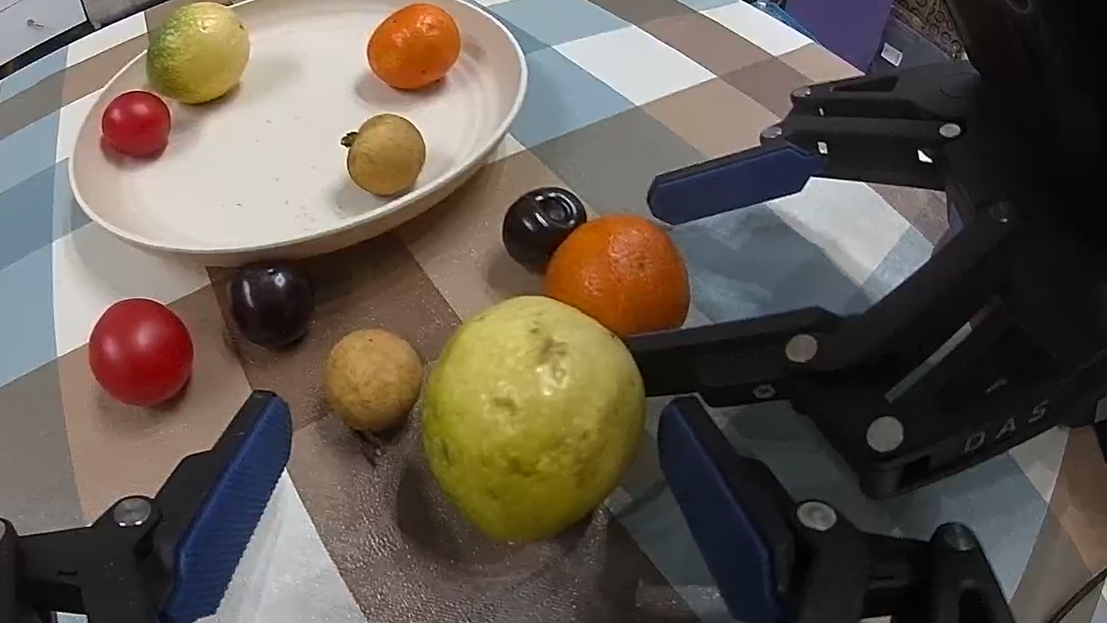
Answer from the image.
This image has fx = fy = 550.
<question>Pulling the tomato seen at (140, 352) toward the side edge of the photo it's closest to: left or right? Format: JSON</question>
<answer>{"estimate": "left"}</answer>
<question>If the arm picks up the brown longan seen at (387, 153) and sets it down on the yellow-green guava seen at (198, 49), is its sideways motion in the image leftward? Format: JSON</question>
<answer>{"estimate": "yes"}</answer>
<question>Would a student be correct in claiming the camera is closer to the tomato seen at (140, 352) than to the tangerine seen at (414, 45)? Format: JSON</question>
<answer>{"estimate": "yes"}</answer>
<question>Moving straight from the camera at a steady speed, which of the big guava seen at (532, 415) or the tangerine seen at (414, 45) would be reached later? Format: JSON</question>
<answer>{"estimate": "the tangerine"}</answer>
<question>Someone behind the camera has a finger on the tomato seen at (140, 352). Should I tell them to slide it left or right to reach the tangerine seen at (414, 45)? Format: JSON</question>
<answer>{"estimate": "right"}</answer>
